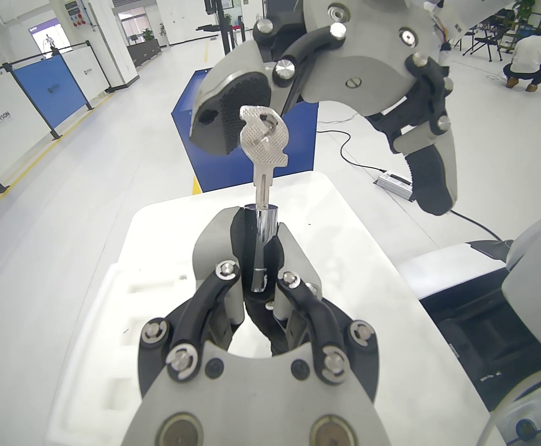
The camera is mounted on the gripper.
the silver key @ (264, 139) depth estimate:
0.097 meters
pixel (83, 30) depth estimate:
3.884 meters
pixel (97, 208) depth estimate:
1.672 meters
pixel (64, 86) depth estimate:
3.328 meters
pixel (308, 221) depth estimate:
0.503 meters
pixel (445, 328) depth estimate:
0.587 meters
